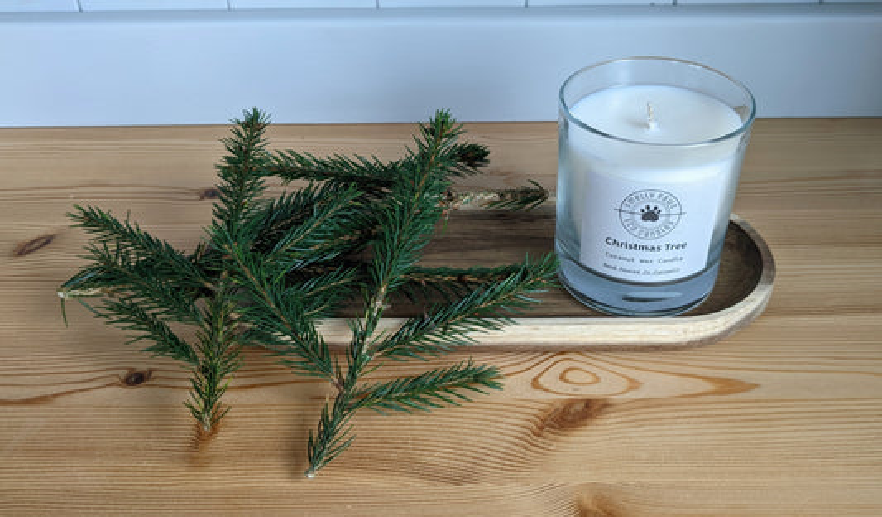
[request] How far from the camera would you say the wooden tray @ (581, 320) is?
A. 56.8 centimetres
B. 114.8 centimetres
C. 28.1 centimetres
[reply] A.
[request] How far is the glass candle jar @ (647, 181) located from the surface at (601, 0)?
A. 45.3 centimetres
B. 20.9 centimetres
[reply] B.
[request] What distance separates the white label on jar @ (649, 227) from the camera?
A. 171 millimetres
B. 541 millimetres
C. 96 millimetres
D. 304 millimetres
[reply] B.
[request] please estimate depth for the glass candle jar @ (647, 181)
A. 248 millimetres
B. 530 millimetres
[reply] B.
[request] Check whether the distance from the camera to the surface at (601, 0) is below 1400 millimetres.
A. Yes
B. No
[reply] A.
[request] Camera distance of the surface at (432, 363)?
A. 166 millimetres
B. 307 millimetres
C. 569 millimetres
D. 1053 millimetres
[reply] C.
